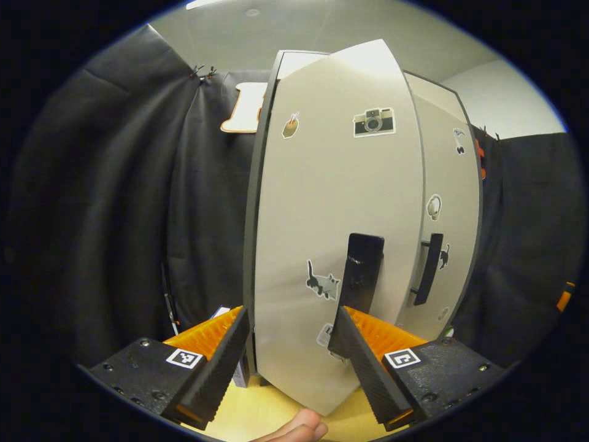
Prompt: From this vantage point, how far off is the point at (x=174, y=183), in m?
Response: 0.627

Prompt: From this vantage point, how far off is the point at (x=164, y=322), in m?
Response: 0.550

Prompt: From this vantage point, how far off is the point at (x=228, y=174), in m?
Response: 0.667

